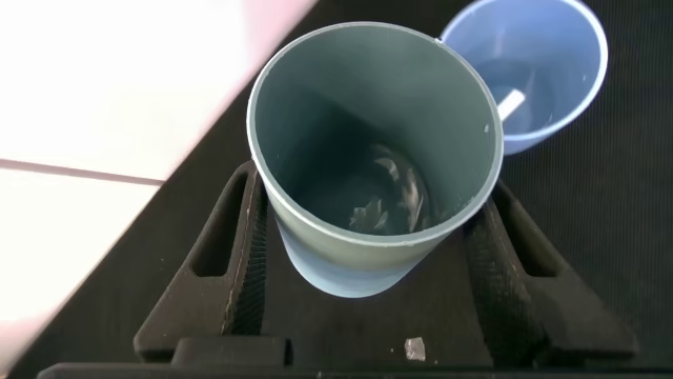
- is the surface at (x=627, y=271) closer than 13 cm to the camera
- nope
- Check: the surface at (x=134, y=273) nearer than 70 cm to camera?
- yep
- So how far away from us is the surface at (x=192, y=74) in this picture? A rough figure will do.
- 30 cm
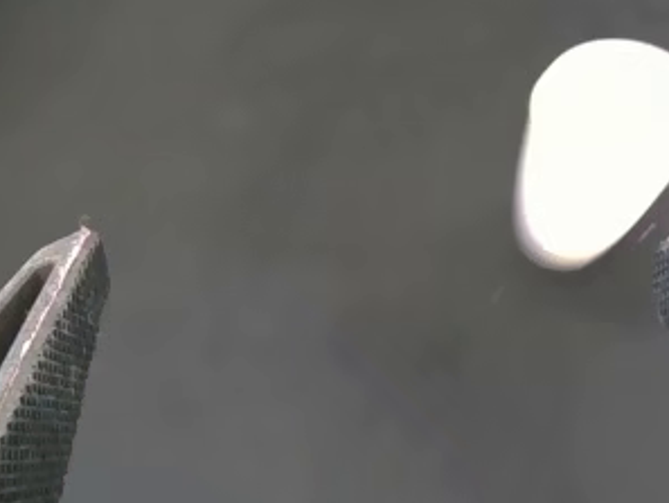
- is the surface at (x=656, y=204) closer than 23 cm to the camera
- nope
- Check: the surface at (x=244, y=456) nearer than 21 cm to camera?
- nope
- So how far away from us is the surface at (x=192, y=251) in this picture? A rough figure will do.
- 44 cm
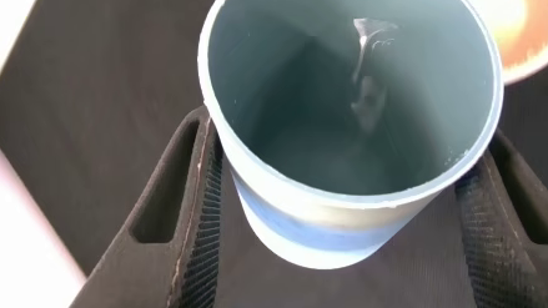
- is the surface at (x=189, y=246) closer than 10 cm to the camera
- yep
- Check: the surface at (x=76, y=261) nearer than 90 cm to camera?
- yep
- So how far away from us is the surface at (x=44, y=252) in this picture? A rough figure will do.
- 43 cm
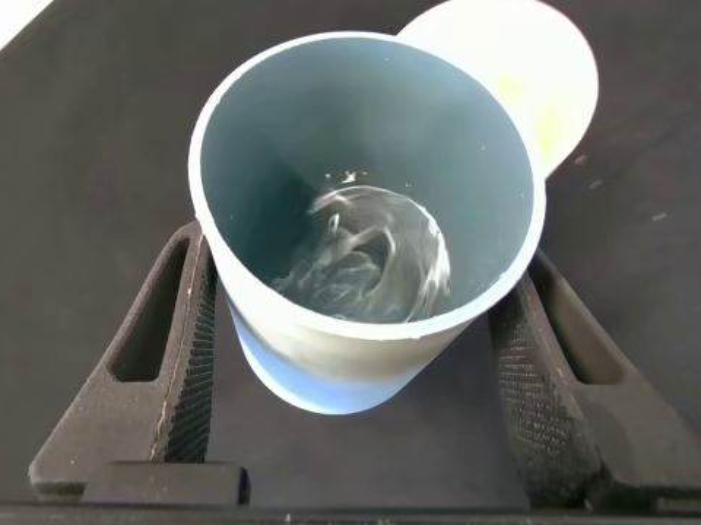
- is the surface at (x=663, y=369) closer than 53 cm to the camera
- yep
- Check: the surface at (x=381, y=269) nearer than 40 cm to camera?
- yep
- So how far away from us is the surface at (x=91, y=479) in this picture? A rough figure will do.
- 6 cm
